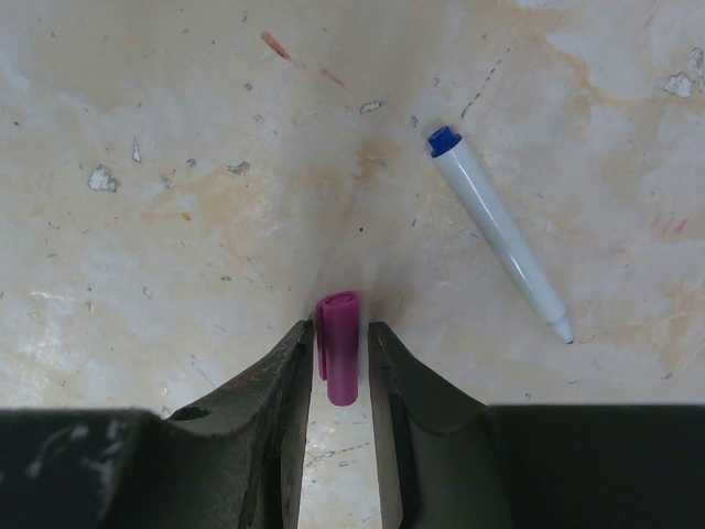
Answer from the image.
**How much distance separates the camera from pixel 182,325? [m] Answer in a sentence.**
Pixel 182,325 is at a depth of 0.152m.

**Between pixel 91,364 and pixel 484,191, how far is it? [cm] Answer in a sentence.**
The distance from pixel 484,191 to pixel 91,364 is 15.2cm.

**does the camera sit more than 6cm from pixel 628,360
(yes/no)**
Yes.

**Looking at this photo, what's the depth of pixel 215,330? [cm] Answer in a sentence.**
In camera coordinates, pixel 215,330 has a depth of 15.3cm.

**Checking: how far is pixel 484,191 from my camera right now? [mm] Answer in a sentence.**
In camera coordinates, pixel 484,191 has a depth of 126mm.

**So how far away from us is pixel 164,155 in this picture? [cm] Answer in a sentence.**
The distance from the camera to pixel 164,155 is 12.9cm.

